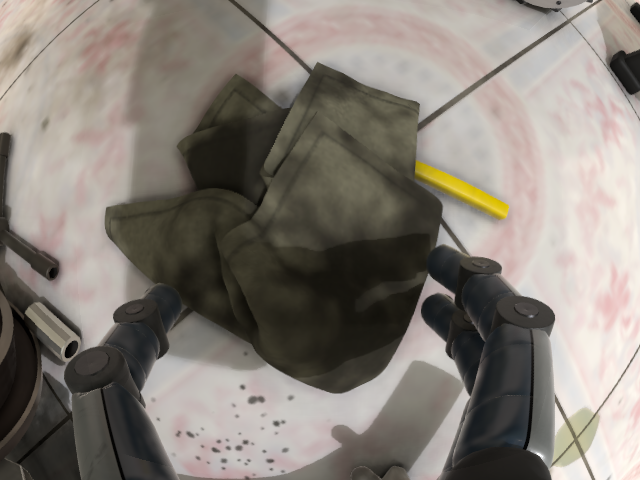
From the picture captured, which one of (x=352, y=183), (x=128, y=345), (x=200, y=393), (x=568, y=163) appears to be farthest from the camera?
(x=568, y=163)

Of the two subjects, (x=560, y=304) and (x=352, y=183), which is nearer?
(x=352, y=183)

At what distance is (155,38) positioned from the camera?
0.18 m

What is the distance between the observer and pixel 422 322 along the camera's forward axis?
0.17 m

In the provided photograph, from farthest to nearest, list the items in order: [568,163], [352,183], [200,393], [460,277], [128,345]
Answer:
1. [568,163]
2. [200,393]
3. [352,183]
4. [460,277]
5. [128,345]

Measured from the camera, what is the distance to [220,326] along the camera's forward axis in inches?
6.62

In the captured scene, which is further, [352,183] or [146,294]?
[352,183]

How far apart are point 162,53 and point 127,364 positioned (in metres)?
0.21

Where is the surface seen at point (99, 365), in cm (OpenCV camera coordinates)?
(-6.0, 3.4, 6.5)

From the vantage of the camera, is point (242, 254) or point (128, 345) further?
point (242, 254)

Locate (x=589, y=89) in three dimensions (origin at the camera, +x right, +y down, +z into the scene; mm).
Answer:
(259, -145, 193)

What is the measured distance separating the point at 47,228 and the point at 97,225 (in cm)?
5.4

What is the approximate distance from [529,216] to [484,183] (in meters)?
0.04

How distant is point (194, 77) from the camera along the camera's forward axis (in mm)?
178

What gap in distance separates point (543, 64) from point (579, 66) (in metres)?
0.06

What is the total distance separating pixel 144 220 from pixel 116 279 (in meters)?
0.05

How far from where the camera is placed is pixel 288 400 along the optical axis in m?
0.17

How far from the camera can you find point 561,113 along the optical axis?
0.617 ft

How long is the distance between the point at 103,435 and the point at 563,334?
0.868 ft

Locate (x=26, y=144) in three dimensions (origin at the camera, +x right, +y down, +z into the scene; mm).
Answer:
(-250, -81, 171)

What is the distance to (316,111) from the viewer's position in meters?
0.16

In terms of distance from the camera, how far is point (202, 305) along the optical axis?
0.15m

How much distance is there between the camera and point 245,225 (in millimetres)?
124
